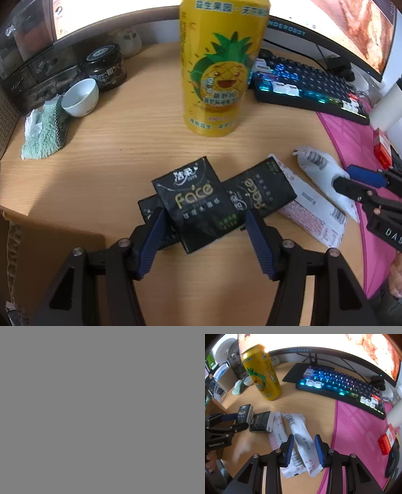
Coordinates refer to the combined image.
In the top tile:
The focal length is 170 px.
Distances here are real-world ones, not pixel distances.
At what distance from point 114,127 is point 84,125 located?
0.056 meters

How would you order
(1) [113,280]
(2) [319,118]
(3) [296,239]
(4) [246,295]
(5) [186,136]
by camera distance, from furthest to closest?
(2) [319,118] > (5) [186,136] > (3) [296,239] > (4) [246,295] > (1) [113,280]

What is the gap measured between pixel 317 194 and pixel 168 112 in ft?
0.665

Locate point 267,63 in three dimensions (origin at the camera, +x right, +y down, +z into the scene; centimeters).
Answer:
(10.7, -16.3, 22.3)

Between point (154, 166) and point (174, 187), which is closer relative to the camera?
point (174, 187)

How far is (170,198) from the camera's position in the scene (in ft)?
0.398

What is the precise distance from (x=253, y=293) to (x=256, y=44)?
20.7 centimetres

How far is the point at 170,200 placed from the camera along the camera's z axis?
4.76 inches

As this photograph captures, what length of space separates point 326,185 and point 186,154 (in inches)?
6.54

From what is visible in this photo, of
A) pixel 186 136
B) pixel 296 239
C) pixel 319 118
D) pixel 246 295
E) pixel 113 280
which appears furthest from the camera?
pixel 319 118

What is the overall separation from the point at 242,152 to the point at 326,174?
10.3 cm

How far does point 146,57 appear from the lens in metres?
0.268

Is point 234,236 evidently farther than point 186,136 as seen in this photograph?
No

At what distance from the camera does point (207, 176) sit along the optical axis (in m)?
0.128

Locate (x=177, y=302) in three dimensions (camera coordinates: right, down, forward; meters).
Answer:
(-0.022, 0.127, 0.111)

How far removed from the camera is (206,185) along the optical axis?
12.5 cm

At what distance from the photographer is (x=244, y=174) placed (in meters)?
0.144

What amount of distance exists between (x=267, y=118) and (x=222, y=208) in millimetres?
147

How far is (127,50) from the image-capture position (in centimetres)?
25.3

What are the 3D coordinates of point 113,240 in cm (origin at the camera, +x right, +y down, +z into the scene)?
(-8.5, 7.5, 13.3)

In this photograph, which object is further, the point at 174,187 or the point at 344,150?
the point at 344,150

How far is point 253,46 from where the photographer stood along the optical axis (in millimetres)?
88

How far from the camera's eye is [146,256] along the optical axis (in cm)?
7.4
